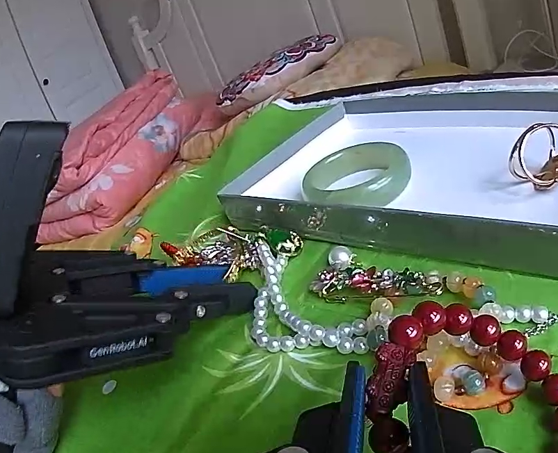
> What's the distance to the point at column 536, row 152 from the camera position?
25.4 cm
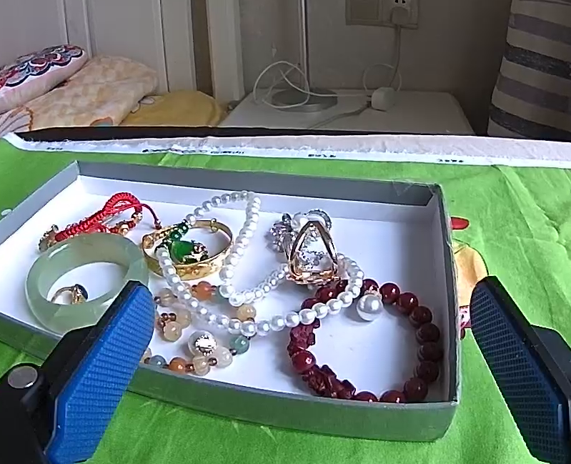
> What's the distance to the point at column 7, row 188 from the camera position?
37.7 cm
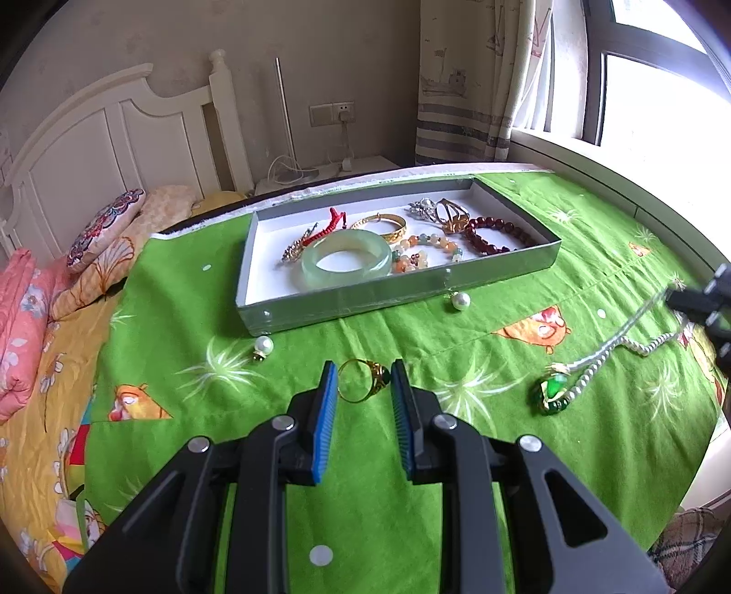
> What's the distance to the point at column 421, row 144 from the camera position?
81.7 cm
